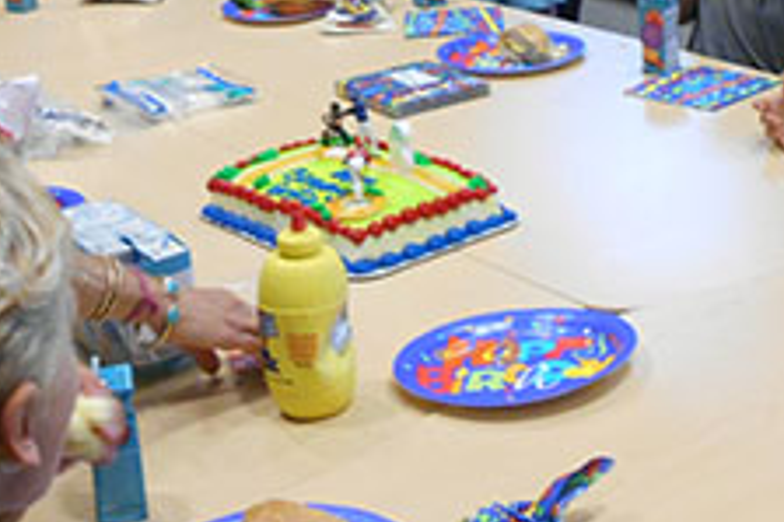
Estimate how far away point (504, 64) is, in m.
2.939
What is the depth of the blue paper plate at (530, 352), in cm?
172.9
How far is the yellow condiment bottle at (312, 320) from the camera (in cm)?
163.6
